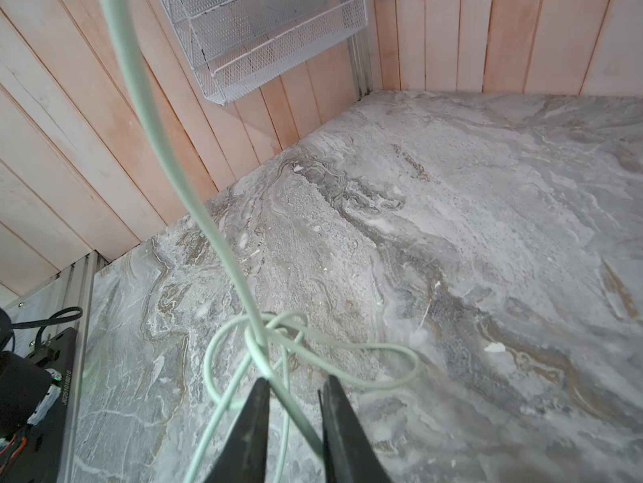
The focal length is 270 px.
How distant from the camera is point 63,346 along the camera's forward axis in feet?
1.060

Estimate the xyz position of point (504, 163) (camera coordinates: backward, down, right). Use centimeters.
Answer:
(-34.6, -8.8, 21.6)

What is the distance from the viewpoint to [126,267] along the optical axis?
43.1cm

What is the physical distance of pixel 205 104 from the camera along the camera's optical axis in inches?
21.08

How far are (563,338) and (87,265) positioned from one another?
0.679 meters

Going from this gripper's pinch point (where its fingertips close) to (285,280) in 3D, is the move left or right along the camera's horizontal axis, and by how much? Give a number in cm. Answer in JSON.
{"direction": "left", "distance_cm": 3.3}

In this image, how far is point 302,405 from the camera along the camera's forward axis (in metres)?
0.214

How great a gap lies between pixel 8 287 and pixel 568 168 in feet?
2.892

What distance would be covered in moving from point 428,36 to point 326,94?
9.59 inches

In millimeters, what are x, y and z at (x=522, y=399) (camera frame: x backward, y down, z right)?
(-186, 93, 125)

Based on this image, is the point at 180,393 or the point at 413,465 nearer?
the point at 413,465

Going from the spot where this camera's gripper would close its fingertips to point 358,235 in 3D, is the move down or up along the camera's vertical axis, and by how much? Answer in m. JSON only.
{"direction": "up", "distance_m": 0.056}

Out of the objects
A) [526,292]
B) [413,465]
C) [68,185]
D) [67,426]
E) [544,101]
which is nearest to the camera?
[413,465]

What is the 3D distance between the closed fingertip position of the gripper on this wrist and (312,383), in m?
0.142

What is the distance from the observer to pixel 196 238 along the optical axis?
0.428 m

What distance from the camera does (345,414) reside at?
7.4 centimetres

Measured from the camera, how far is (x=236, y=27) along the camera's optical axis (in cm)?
49.0

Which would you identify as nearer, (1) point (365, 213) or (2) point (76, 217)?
(1) point (365, 213)

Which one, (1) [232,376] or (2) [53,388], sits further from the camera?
(2) [53,388]

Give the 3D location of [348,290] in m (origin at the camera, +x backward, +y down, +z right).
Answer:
(-0.278, 0.046, 0.025)

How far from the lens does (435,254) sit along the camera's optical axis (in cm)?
28.0

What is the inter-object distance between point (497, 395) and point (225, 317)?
0.813 feet

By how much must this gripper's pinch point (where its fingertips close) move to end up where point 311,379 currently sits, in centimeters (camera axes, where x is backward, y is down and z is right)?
(-13.1, 5.8, 0.2)

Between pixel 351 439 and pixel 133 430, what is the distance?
0.271 meters

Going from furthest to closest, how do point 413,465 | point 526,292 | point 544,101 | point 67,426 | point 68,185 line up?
point 68,185 > point 544,101 > point 67,426 > point 526,292 > point 413,465

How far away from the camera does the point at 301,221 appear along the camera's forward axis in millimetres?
382

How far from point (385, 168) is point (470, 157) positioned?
10.7cm
